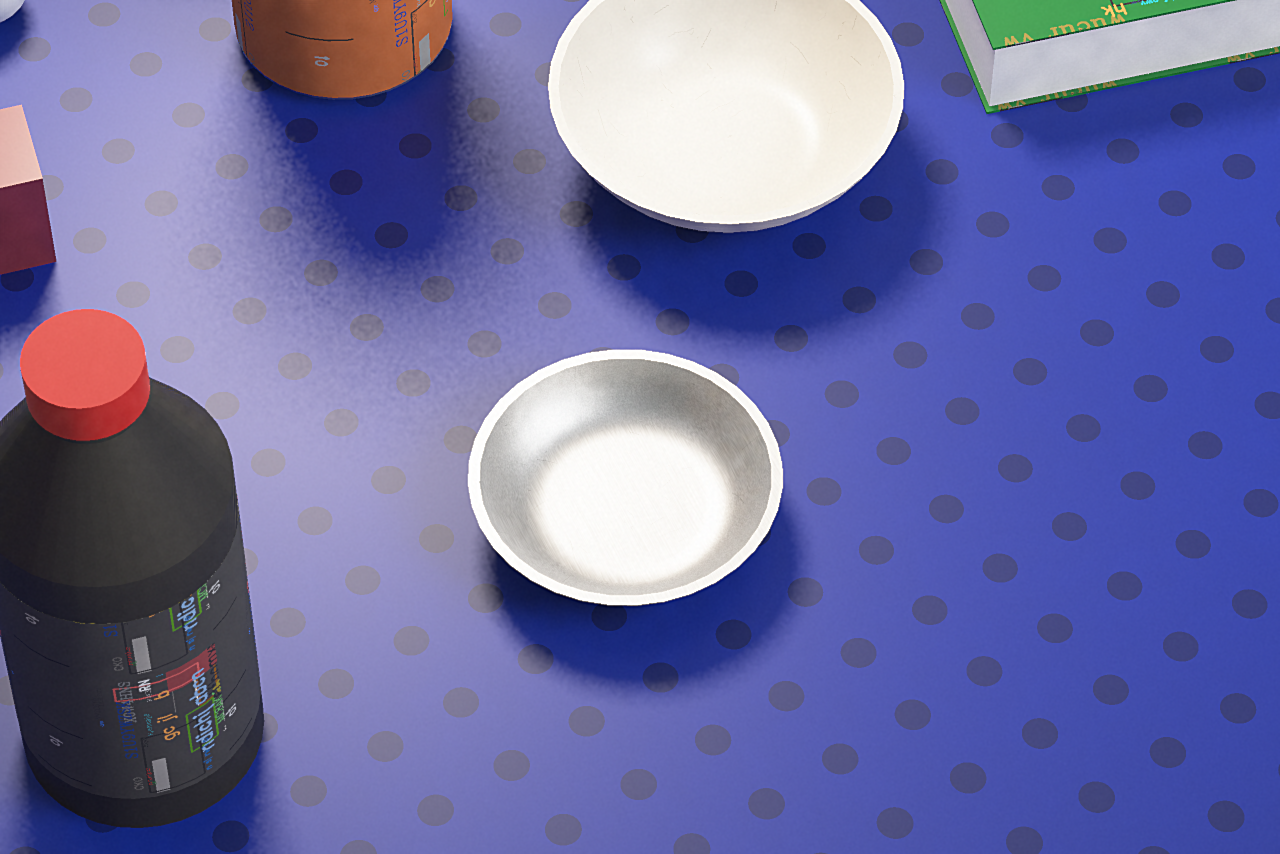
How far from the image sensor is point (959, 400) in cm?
124.7

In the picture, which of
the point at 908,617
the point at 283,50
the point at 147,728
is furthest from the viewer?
the point at 283,50

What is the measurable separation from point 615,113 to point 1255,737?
275 millimetres

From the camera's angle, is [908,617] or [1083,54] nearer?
[908,617]

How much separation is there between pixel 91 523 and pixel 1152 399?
335 mm

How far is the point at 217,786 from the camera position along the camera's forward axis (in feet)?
3.810

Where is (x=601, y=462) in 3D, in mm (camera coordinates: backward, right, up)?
(-1228, -11, -10)

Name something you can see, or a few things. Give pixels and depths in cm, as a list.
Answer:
- bottle (123, 583): 107.1 cm

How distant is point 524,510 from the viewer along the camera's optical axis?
1217 millimetres

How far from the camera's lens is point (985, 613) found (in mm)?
1203

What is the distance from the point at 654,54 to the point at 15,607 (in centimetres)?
31.2

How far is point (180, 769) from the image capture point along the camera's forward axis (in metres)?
1.144

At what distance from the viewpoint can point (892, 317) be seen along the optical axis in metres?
1.264

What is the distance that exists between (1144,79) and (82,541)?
0.404m

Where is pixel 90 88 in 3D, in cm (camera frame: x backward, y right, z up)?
(-131.5, -16.5, 10.2)

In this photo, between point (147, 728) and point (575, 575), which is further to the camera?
point (575, 575)

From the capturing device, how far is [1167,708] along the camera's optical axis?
1185mm

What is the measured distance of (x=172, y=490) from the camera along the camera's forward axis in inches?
42.13
